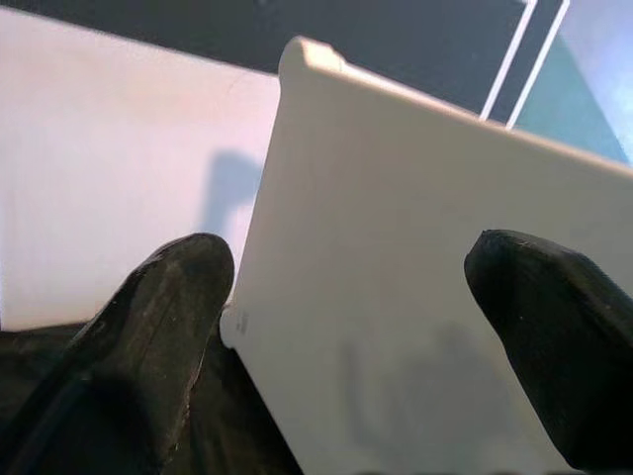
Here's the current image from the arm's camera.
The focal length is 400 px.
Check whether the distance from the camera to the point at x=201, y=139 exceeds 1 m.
nope

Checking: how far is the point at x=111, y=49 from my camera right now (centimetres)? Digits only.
41.8

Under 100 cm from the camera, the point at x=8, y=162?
yep

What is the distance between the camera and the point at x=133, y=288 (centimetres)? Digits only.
7.0

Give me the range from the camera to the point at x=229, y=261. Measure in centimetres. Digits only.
10.4

